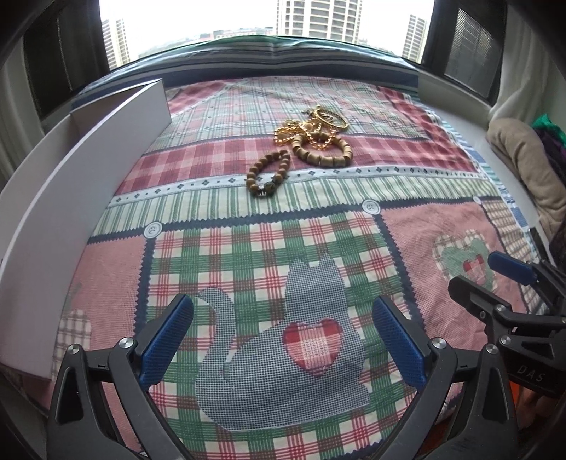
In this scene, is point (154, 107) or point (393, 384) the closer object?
point (393, 384)

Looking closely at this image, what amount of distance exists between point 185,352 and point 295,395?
0.09 meters

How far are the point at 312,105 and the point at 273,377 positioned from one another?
1.476 feet

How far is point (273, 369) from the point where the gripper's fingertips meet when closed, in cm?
6.2

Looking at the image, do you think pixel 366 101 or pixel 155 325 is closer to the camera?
pixel 155 325

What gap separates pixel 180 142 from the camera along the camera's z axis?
30.2 centimetres

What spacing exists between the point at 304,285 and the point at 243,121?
0.29 metres

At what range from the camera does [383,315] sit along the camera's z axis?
3.75 inches

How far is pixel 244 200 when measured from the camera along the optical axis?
0.756 ft

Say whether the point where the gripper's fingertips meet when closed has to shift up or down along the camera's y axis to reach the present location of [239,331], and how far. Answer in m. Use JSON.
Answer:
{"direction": "down", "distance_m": 0.039}

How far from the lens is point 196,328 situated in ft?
0.50

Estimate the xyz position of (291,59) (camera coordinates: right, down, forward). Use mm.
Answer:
(28, -477, 456)

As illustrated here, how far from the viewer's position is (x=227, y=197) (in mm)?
233

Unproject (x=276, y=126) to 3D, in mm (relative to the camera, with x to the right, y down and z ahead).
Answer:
(-8, -178, 328)

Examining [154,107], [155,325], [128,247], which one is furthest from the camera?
[154,107]

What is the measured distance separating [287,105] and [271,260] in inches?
13.42

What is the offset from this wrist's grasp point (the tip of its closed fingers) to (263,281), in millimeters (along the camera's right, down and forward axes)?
(-14, 4, 49)

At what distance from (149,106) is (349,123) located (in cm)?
35.1

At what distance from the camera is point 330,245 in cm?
20.1

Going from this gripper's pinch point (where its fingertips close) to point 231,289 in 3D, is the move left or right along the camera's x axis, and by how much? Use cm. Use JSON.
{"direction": "left", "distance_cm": 4.1}

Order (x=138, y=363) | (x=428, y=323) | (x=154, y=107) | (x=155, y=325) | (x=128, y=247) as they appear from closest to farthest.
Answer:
(x=138, y=363) < (x=155, y=325) < (x=428, y=323) < (x=128, y=247) < (x=154, y=107)

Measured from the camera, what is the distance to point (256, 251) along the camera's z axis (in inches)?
7.70

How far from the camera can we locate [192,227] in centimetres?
20.7

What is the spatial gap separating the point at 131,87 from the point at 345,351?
509 mm

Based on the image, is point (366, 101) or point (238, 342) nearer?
point (238, 342)

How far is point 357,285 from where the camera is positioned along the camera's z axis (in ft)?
0.58

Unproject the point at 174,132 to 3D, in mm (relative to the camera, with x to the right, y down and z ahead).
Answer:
(-189, -181, 324)
